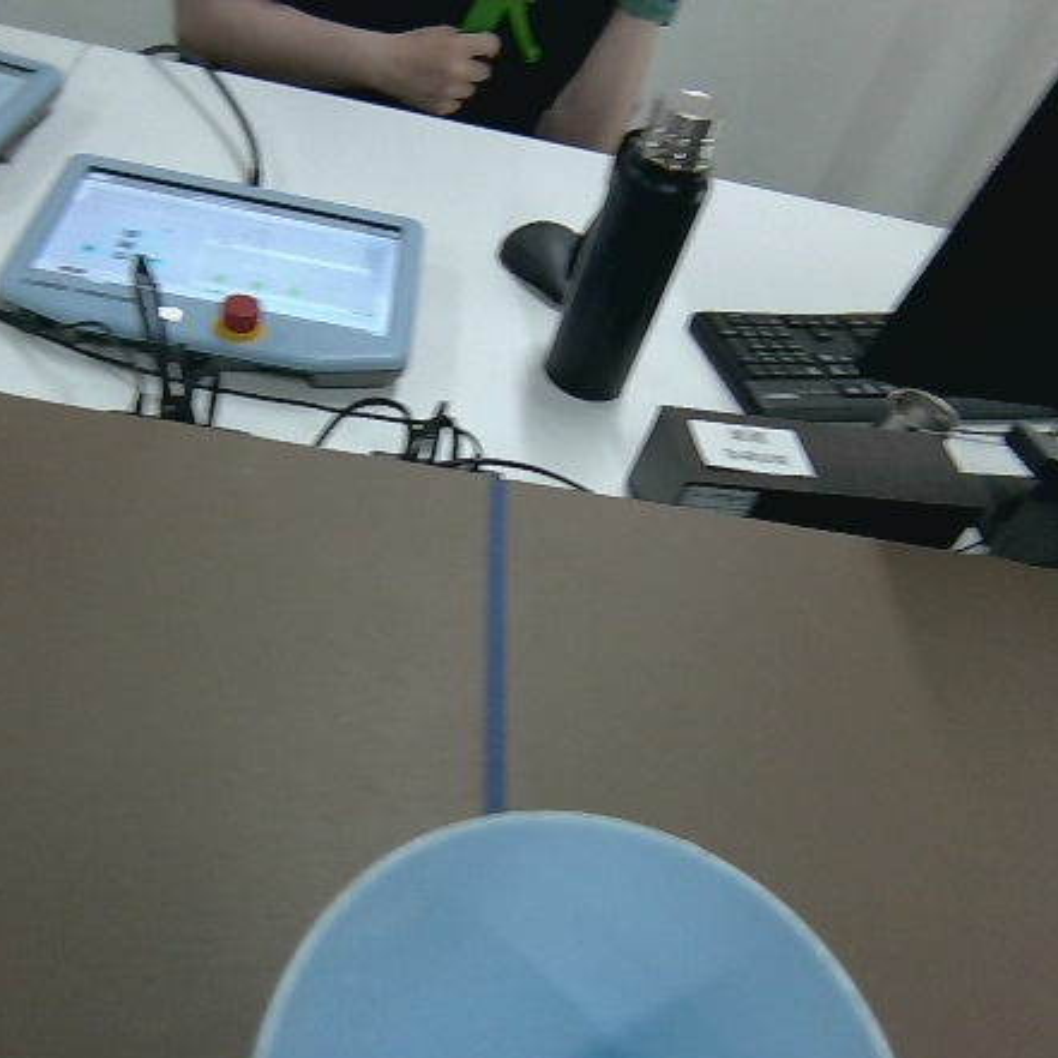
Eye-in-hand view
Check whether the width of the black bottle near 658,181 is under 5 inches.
yes
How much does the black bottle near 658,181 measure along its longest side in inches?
Roughly 9.1 inches at its longest.
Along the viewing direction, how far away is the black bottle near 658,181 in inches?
The black bottle near 658,181 sits about 29.5 inches away.
